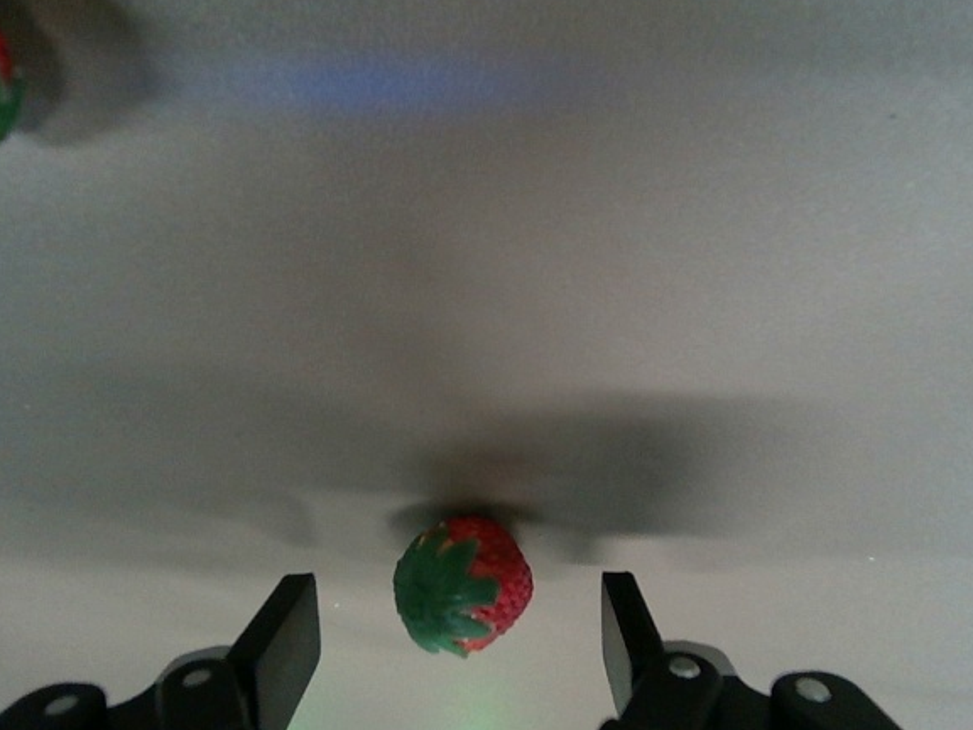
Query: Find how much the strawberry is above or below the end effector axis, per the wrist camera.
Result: 0.9 centimeters up relative to the gripper axis.
